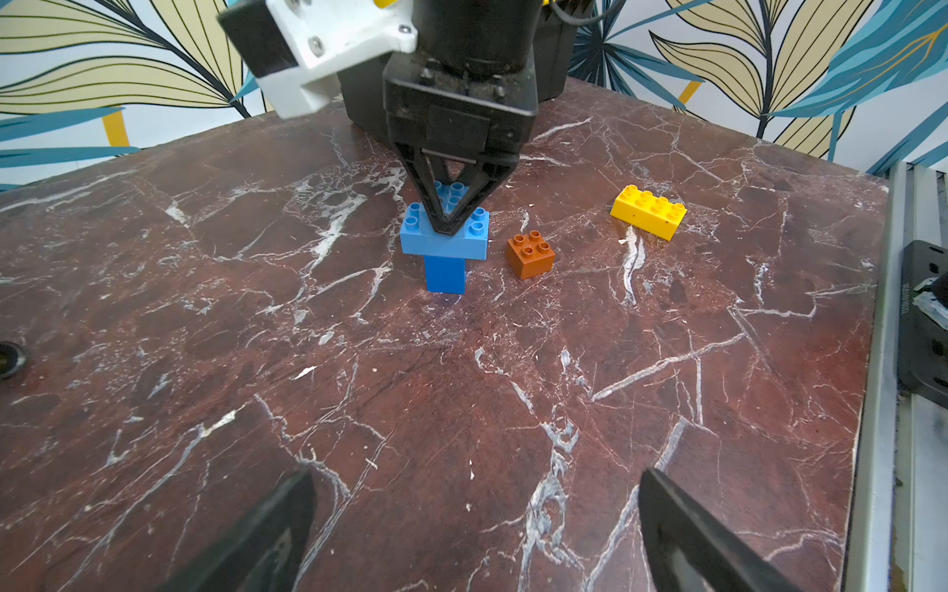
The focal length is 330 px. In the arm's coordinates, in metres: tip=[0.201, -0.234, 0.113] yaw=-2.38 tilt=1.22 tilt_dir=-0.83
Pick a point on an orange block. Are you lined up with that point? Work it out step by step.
Orange block: at (531, 255)
Going straight down, the gripper lands at: (463, 545)
Error right in the picture ≈ 0.055 m
Error up in the picture ≈ 0.187 m
Picture right, in the arm's axes = (cos(yaw), sin(yaw)) = (cos(-2.38), sin(-2.38)) = (-0.724, -0.690)
Picture up, in the arm's axes = (-sin(yaw), cos(yaw)) = (0.690, -0.724)
Move = error right · picture right + error up · picture up = 0.055 · (-0.724, -0.690) + 0.187 · (0.690, -0.724) = (0.089, -0.173) m
New position = tip + move = (0.201, -0.234) + (0.089, -0.173) = (0.290, -0.407) m
Distance to move = √(0.089² + (-0.173)²) = 0.195 m
Lined up (within 0.02 m)? 0.195 ≥ 0.02, so no
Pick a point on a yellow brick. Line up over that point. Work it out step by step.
Yellow brick: at (650, 212)
Going straight down, the gripper lands at: (463, 545)
Error right in the picture ≈ 0.182 m
Error up in the picture ≈ 0.252 m
Picture right, in the arm's axes = (cos(yaw), sin(yaw)) = (cos(-2.38), sin(-2.38)) = (-0.724, -0.690)
Picture up, in the arm's axes = (-sin(yaw), cos(yaw)) = (0.690, -0.724)
Move = error right · picture right + error up · picture up = 0.182 · (-0.724, -0.690) + 0.252 · (0.690, -0.724) = (0.042, -0.308) m
New position = tip + move = (0.201, -0.234) + (0.042, -0.308) = (0.243, -0.542) m
Distance to move = √(0.042² + (-0.308)²) = 0.311 m
Already lined up (within 0.02 m)? 0.311 ≥ 0.02, so no
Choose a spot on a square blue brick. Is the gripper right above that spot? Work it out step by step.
Square blue brick: at (446, 270)
Going straight down, the gripper lands at: (463, 545)
Error right in the picture ≈ -0.016 m
Error up in the picture ≈ 0.163 m
Picture right, in the arm's axes = (cos(yaw), sin(yaw)) = (cos(-2.38), sin(-2.38)) = (-0.724, -0.690)
Picture up, in the arm's axes = (-sin(yaw), cos(yaw)) = (0.690, -0.724)
Move = error right · picture right + error up · picture up = -0.016 · (-0.724, -0.690) + 0.163 · (0.690, -0.724) = (0.124, -0.107) m
New position = tip + move = (0.201, -0.234) + (0.124, -0.107) = (0.325, -0.341) m
Distance to move = √(0.124² + (-0.107)²) = 0.164 m
Lined up (within 0.02 m)? 0.164 ≥ 0.02, so no
